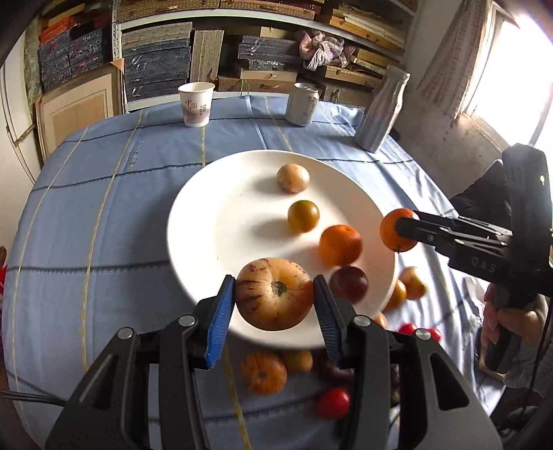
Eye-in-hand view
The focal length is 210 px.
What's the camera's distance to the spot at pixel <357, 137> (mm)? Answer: 429
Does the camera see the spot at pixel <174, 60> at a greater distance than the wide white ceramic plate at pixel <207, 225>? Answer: Yes
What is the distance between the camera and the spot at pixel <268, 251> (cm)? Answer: 23
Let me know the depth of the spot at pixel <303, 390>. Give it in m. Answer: 0.15
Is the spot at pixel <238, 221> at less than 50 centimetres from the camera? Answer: Yes
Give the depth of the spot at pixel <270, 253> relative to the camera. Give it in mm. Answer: 224
